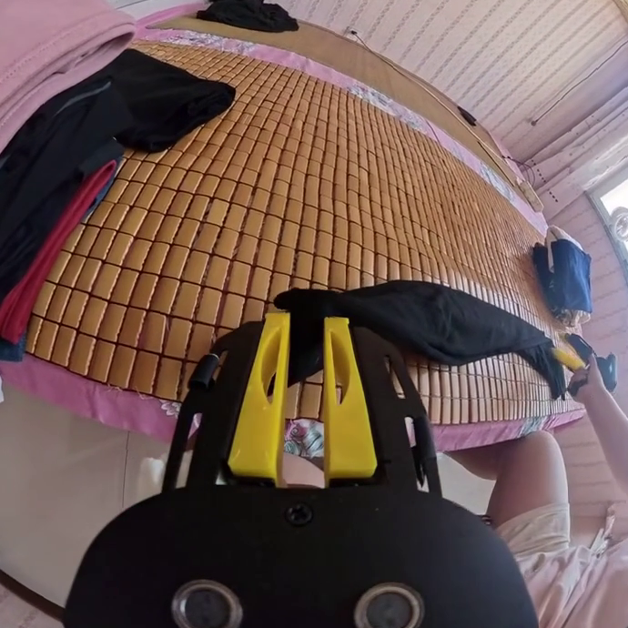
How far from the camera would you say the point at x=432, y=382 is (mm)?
397mm
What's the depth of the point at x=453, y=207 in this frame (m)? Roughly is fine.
0.66m
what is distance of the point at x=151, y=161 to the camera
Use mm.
325mm
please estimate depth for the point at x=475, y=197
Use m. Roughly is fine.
0.78m
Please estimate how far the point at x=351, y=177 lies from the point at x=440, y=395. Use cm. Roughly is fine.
46cm
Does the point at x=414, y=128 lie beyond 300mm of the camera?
yes
